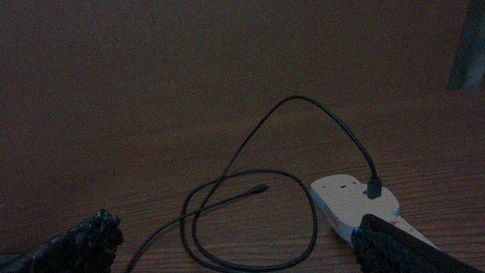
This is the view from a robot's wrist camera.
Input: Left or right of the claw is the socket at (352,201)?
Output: right
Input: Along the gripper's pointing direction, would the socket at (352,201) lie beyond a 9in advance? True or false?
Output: false
